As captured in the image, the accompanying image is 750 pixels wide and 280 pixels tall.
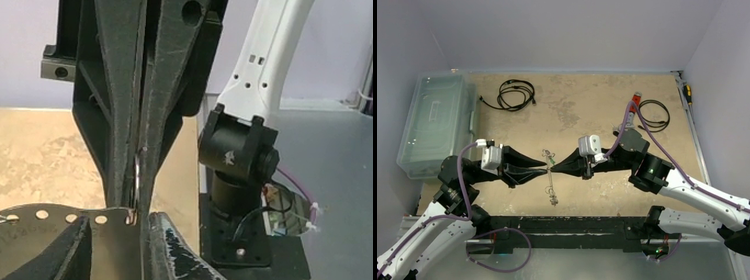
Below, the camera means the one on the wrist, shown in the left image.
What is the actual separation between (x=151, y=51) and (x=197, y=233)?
45.2 centimetres

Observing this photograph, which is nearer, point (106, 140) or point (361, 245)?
point (106, 140)

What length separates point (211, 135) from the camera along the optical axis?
0.536 m

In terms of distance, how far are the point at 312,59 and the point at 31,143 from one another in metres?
0.490

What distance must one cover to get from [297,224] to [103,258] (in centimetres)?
48.6

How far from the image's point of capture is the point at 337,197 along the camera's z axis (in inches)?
25.90

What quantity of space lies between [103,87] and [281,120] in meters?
0.658

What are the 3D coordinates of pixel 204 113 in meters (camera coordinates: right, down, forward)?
(0.029, -0.045, 0.816)

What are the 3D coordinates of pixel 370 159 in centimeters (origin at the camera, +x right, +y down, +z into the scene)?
(27.4, 3.0, 73.2)

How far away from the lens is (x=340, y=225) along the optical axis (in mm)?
615

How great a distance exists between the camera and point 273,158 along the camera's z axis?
1.774ft

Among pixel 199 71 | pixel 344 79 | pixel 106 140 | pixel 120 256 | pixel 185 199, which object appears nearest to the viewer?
pixel 120 256

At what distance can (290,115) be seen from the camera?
0.824 metres

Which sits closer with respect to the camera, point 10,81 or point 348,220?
point 348,220

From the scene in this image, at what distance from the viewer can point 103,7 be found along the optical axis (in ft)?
0.541

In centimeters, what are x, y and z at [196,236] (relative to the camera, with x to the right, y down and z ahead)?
(1.0, 12.1, 59.2)

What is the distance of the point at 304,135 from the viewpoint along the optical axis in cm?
78.0

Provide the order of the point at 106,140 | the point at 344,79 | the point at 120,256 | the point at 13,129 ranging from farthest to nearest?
the point at 344,79 → the point at 13,129 → the point at 106,140 → the point at 120,256

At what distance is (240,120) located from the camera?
53.0cm

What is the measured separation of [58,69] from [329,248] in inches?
18.14

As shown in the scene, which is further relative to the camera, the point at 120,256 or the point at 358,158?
the point at 358,158

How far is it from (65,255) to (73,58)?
0.428ft

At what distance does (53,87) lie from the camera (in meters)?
0.857
